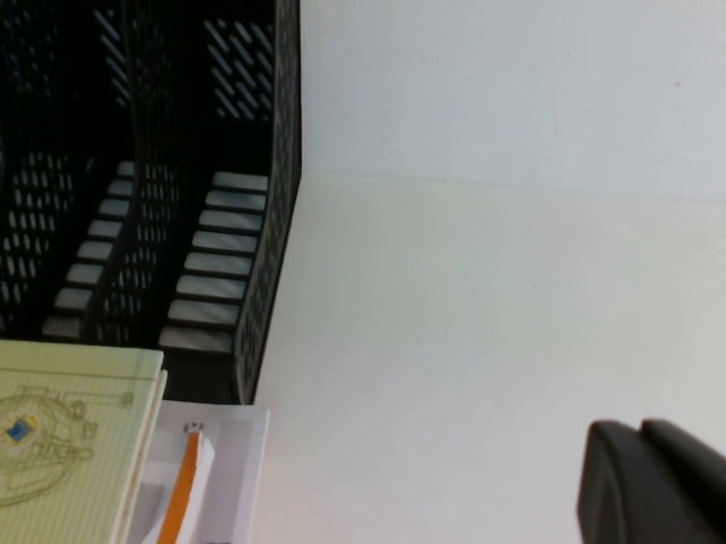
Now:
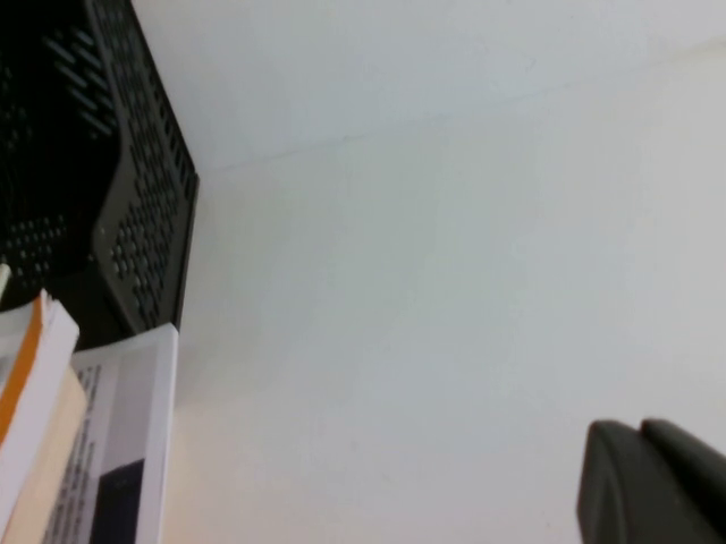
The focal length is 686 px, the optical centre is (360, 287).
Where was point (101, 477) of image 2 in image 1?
out of view
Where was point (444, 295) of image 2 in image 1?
[492, 418]
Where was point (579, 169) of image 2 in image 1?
[645, 317]
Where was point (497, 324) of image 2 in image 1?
[528, 471]
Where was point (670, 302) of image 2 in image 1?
hidden
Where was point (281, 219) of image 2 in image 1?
[369, 263]
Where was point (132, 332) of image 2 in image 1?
[234, 401]
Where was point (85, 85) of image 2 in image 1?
[228, 72]
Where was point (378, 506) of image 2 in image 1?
out of view
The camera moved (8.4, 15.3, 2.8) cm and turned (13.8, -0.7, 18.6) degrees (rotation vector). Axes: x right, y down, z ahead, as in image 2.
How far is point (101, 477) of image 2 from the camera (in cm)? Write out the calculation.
Match in image 1: out of view, so can't triangulate
Depth ≈ 27.8 cm
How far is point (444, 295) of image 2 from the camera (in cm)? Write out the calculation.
Match in image 1: (492, 418)
Lens distortion: small
Corrected for the turn = (492, 418) rotated by (-13.8, 0.7, -18.6) degrees = (576, 543)
Parallax in y = 543 − 295 = 248 px
Pixels from centre = 543 − 287 = 256 px
Depth = (focal length × move down − pixels from centre × move ahead) ÷ parallax = (686 × 15.3 − 256 × 2.8) ÷ 248 = (10495.8 − 716.8) ÷ 248 = 9779 ÷ 248 = 39.4 cm
